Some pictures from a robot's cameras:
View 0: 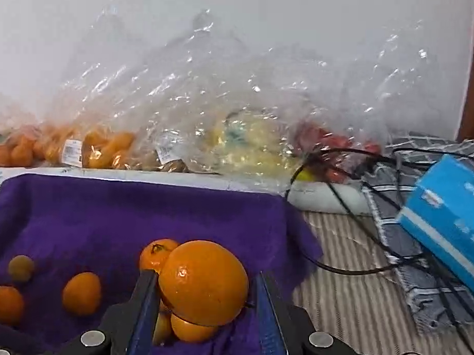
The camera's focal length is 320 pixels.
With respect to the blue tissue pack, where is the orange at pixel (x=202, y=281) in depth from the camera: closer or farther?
closer
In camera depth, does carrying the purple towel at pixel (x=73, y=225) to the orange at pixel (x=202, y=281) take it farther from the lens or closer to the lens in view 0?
closer
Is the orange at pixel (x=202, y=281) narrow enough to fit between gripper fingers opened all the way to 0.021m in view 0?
No
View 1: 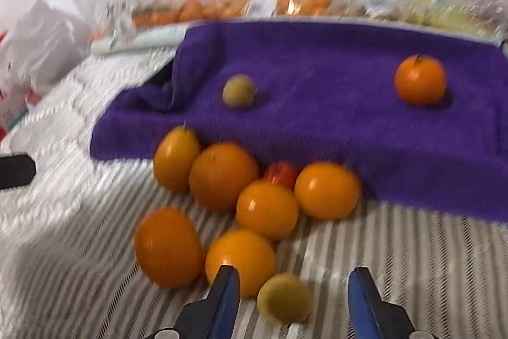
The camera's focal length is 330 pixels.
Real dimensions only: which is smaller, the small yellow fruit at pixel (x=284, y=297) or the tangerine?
small yellow fruit
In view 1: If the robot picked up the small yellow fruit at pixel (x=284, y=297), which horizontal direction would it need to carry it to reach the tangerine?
left
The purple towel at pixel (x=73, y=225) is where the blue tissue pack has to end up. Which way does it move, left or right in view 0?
left
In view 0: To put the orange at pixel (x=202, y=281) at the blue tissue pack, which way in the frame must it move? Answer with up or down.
up
